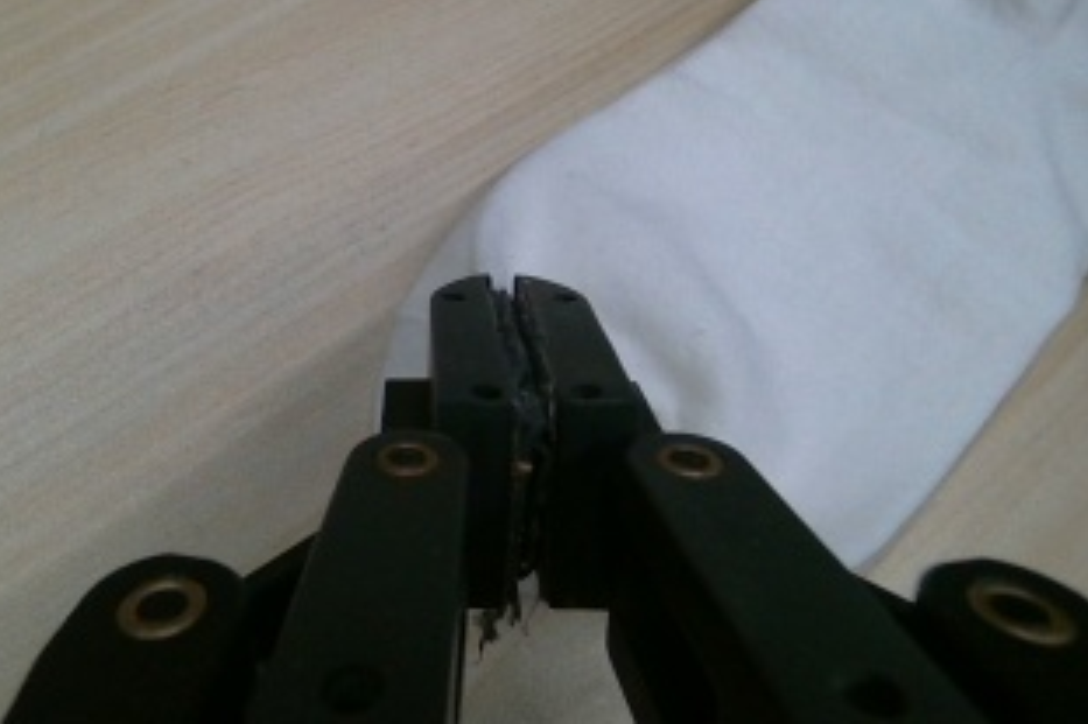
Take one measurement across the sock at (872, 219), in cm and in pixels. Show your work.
True size ≈ 8.9 cm
Opposite edges: (691, 58), (1031, 360)
Size in the image = √((1031 − 691)² + (360 − 58)²) = 455 px
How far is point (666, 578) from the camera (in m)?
0.063
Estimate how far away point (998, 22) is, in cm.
16.9
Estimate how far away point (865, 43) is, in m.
0.152
